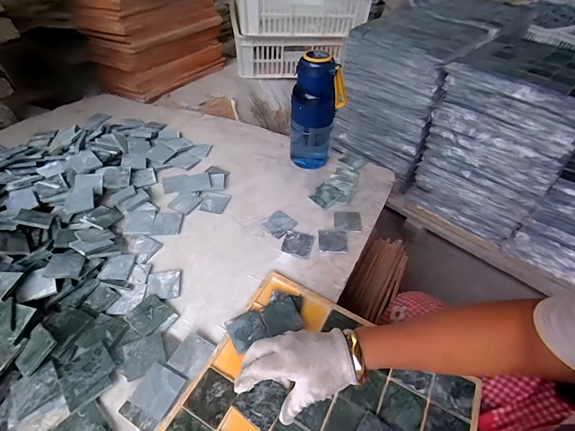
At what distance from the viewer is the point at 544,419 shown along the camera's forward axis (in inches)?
15.85

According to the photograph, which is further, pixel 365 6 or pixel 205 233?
pixel 365 6

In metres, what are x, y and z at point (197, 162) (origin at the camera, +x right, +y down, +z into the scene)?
(-0.198, -0.116, 0.715)

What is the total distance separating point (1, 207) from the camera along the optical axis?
57.9 cm

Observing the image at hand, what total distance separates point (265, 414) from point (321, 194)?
0.389 metres

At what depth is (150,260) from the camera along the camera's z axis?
0.539m

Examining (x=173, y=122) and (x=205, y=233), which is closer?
(x=205, y=233)

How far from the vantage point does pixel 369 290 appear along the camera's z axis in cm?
66.0

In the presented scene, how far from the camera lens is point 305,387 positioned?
347mm

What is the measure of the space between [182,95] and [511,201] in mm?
1010

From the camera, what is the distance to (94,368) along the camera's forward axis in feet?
1.346

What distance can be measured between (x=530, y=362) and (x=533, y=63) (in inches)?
29.13

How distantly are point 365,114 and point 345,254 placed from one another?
2.535 feet

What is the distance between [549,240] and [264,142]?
0.825 metres

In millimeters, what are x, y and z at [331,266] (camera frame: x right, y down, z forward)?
(72, 85, 537)

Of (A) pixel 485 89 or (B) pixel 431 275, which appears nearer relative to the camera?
(A) pixel 485 89

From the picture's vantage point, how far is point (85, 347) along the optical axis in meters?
0.437

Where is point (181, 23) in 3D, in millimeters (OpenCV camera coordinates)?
(-303, -548, 927)

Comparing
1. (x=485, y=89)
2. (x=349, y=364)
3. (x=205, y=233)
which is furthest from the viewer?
(x=485, y=89)

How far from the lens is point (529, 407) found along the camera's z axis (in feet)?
1.367

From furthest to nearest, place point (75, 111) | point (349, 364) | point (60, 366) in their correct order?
1. point (75, 111)
2. point (60, 366)
3. point (349, 364)

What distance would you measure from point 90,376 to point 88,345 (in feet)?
0.156

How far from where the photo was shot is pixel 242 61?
3.729 feet
